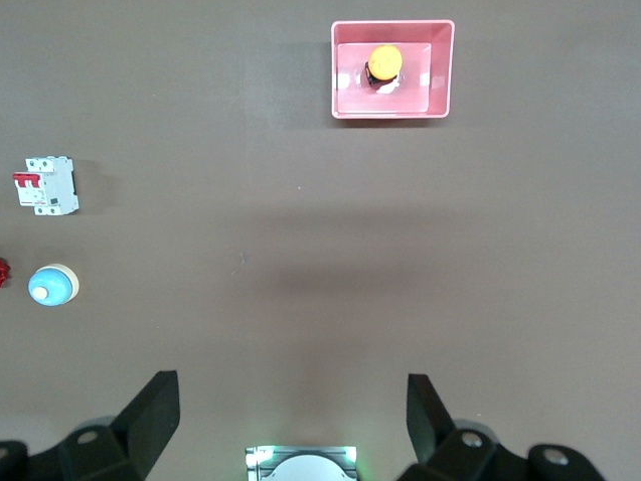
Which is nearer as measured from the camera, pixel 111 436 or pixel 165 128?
pixel 111 436

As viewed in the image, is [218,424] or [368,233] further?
[218,424]

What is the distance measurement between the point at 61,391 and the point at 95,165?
1.284ft

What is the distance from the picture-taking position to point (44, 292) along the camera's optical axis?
56.2 centimetres

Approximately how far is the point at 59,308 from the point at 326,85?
537 mm

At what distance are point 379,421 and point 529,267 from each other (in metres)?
0.352

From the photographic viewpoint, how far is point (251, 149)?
1.816ft

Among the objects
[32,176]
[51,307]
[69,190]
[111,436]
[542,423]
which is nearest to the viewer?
[111,436]

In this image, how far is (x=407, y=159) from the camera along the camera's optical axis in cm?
55.5

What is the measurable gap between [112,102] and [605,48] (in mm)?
675

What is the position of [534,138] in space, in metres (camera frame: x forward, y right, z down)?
(0.546, 0.304, -0.145)

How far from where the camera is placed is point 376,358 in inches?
24.82

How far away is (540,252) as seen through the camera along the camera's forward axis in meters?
0.586

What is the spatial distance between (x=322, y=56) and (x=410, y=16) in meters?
0.126

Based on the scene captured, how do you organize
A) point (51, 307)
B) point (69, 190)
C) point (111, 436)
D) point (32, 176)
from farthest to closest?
point (51, 307), point (69, 190), point (32, 176), point (111, 436)

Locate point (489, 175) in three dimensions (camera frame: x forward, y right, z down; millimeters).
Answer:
(559, 244, -94)

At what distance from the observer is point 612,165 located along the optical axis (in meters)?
0.554

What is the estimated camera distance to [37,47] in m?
0.523

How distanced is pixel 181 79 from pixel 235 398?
50.3cm

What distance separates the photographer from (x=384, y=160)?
21.89 inches

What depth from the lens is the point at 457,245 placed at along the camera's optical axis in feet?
1.917

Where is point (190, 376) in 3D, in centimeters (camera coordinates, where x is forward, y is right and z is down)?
(64.1, -21.5, 22.5)

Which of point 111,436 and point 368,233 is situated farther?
point 368,233
